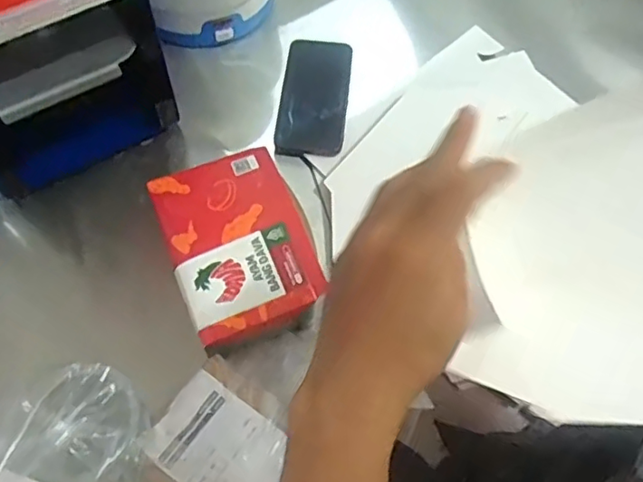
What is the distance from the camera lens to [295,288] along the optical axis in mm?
543

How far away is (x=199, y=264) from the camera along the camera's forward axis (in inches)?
21.53

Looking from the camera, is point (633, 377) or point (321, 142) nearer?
point (633, 377)

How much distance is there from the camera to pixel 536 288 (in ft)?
1.619

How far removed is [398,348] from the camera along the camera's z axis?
1.022 ft

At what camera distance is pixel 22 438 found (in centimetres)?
44.1

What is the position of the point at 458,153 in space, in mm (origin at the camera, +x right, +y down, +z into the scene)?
(74, -47, 324)

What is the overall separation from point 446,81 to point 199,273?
374mm

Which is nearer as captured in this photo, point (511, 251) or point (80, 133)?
point (511, 251)

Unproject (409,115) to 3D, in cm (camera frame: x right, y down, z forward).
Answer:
(10.2, -14.5, 69.0)

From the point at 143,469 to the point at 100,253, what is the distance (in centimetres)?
28.2

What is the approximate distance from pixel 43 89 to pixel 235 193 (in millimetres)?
192

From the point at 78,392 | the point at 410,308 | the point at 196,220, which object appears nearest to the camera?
the point at 410,308

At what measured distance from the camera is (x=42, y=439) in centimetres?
44.7

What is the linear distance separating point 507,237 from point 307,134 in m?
0.278

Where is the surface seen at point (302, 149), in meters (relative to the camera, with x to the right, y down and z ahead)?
(-0.022, -0.103, 0.670)

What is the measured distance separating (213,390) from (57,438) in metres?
0.120

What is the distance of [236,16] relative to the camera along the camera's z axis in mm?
706

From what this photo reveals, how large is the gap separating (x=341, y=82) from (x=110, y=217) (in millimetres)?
307

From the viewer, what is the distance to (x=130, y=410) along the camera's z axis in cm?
45.8

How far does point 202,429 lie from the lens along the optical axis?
47.5cm

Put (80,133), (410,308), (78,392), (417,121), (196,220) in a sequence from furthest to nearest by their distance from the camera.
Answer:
1. (417,121)
2. (80,133)
3. (196,220)
4. (78,392)
5. (410,308)

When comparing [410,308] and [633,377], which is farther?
[633,377]
